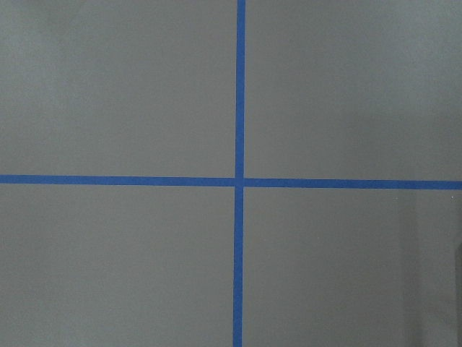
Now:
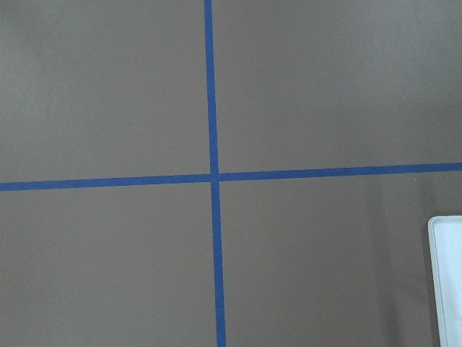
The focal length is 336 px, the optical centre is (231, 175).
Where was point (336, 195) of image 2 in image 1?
[368, 209]
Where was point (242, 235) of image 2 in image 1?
[265, 245]
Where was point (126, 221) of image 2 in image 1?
[144, 223]
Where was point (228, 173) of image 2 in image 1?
[253, 179]
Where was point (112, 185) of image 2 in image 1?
[132, 184]
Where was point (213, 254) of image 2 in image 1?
[233, 263]
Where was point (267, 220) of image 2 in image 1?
[292, 230]
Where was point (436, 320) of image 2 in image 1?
out of view
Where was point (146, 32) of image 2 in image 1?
[174, 22]
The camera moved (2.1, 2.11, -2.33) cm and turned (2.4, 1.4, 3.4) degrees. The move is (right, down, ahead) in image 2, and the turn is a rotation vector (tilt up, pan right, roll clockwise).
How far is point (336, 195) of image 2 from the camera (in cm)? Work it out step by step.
In image 1: (368, 209)
Lens distortion: small
Without the rotation = (368, 209) rotated by (-2.4, -1.4, -3.4) degrees = (361, 215)
Shift in x = 361 - 336 = 25 px
Pixels from centre = 361 - 231 = 130 px
Depth = (focal length * move right - pixels from centre * move ahead) / shift = (336 * 2.1 - 130 * (-2.33)) / 25 = (705.6 - (-302.9)) / 25 = 1008.5 / 25 = 40.3 cm
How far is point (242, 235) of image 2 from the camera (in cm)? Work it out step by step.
In image 1: (265, 245)
Lens distortion: small
Without the rotation = (265, 245) rotated by (-2.4, -1.4, -3.4) degrees = (262, 258)
Shift in y = 258 - 235 = 23 px
Pixels from centre = 258 - 175 = 83 px
Depth = (focal length * move down - pixels from centre * move ahead) / shift = (336 * 2.11 - 83 * (-2.33)) / 23 = (708.96 - (-193.39)) / 23 = 902.35 / 23 = 39.2 cm
